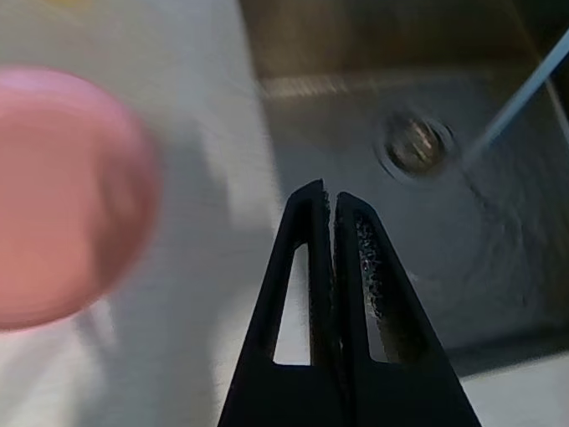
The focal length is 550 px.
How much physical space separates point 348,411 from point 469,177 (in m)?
0.72

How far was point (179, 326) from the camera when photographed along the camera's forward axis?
39.8 cm

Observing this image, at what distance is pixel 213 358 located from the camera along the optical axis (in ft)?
1.29

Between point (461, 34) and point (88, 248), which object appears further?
point (461, 34)

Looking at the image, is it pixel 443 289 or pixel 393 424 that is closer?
pixel 393 424

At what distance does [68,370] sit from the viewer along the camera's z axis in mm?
374

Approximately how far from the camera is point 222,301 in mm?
410

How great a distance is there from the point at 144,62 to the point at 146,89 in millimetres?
27

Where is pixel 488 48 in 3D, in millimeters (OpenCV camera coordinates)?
(277, -225, 758)

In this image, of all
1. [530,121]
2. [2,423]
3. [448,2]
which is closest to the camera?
[2,423]

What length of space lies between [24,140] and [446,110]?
22.46 inches

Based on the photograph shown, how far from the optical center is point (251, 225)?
1.437 feet

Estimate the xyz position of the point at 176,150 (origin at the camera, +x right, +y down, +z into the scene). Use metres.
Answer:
(-0.090, -0.051, 0.450)

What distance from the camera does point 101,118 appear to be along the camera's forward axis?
0.43 metres

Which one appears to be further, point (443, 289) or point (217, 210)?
point (443, 289)

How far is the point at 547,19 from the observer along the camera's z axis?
28.61 inches

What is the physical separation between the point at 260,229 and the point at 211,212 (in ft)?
0.14

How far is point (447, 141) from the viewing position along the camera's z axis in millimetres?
765

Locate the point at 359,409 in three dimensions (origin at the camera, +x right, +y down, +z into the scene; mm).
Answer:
(10, 28, 76)

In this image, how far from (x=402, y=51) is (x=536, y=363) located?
16.94 inches

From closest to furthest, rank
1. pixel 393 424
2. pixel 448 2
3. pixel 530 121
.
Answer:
pixel 393 424 → pixel 448 2 → pixel 530 121

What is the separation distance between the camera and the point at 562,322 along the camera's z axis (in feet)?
2.26

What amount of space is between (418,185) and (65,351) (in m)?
0.50
